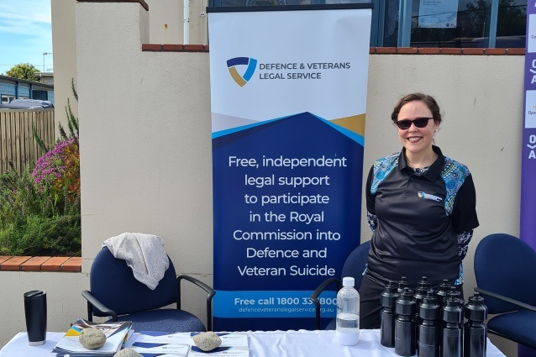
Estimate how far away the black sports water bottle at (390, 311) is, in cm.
226.4
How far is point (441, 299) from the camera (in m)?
2.135
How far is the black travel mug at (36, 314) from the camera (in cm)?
235.5
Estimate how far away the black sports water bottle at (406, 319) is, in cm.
217.2
